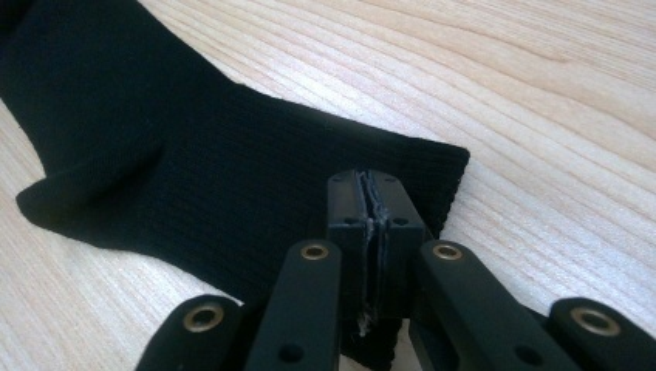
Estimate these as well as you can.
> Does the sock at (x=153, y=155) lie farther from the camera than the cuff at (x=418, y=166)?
yes
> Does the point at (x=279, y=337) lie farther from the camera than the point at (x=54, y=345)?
no
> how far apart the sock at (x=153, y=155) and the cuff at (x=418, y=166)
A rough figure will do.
The sock at (x=153, y=155) and the cuff at (x=418, y=166) sit about 104 mm from each other.
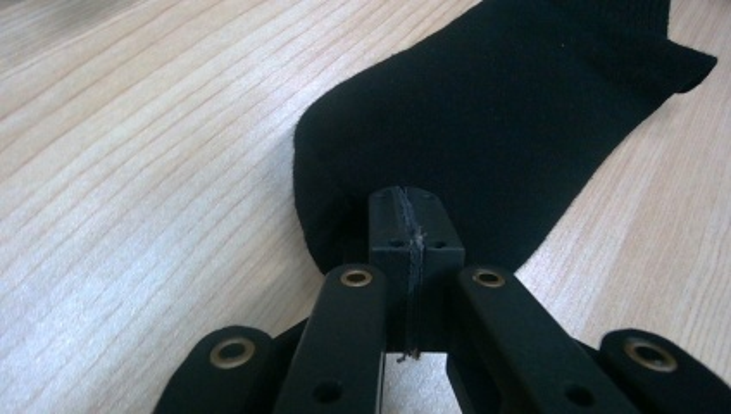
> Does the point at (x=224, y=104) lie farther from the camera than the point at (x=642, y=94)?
no
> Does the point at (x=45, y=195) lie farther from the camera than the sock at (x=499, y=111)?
no
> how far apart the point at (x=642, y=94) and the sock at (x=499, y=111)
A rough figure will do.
The point at (x=642, y=94) and the sock at (x=499, y=111) sit about 72 mm from each other.
